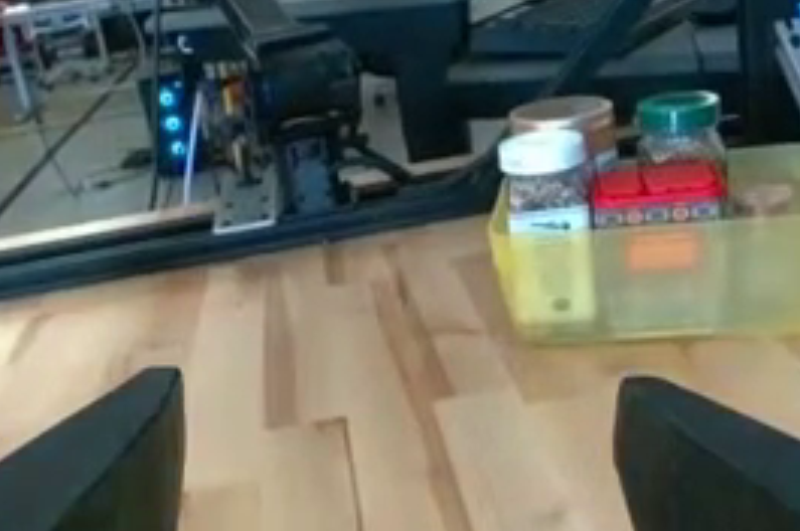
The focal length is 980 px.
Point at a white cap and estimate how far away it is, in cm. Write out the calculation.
Pixel: (541, 152)
Edges: (499, 152), (587, 152)
Apparent span = 587 - 499 = 88 px
Real span ≈ 4.2 cm
Distance = focal length · real span / apparent span = 980 · 4.2 / 88 = 46.8 cm
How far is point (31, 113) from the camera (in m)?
3.873
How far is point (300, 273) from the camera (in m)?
0.556
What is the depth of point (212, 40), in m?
0.726
